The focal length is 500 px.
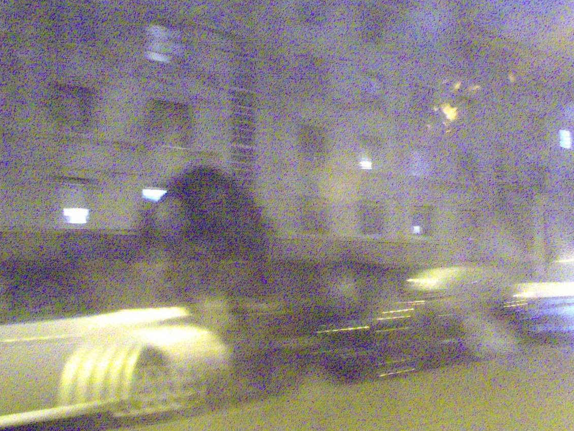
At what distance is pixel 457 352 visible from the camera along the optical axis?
7966mm

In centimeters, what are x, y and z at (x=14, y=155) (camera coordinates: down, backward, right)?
(-187, -1561, -873)

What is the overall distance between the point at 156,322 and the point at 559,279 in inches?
318

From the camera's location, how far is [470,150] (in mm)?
29420

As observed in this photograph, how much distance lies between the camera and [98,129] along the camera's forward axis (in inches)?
680

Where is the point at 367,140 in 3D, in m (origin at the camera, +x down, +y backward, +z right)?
(-3.46, -25.07, 3.86)

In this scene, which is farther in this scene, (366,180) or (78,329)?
(366,180)

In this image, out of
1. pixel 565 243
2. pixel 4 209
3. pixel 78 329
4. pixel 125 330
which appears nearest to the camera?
pixel 78 329

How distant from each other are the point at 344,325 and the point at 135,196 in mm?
13318

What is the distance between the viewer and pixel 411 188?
86.1 feet

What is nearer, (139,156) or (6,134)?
(6,134)

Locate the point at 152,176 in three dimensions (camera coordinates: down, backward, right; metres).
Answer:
(-1.37, -18.29, -4.97)

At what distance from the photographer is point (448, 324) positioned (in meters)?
6.95

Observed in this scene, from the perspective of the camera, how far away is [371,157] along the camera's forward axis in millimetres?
25749

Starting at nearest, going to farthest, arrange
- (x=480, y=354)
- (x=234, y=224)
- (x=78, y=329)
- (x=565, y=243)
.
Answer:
(x=78, y=329)
(x=480, y=354)
(x=234, y=224)
(x=565, y=243)

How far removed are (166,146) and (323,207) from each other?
307 inches

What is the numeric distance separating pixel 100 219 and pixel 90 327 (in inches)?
542

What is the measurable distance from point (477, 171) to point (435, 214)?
14.7 ft

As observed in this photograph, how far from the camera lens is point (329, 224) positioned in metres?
23.0

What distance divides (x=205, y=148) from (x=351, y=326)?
1450 centimetres

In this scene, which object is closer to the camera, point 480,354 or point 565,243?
point 480,354

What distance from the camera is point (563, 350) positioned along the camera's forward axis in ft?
26.5

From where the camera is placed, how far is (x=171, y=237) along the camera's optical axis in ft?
41.7
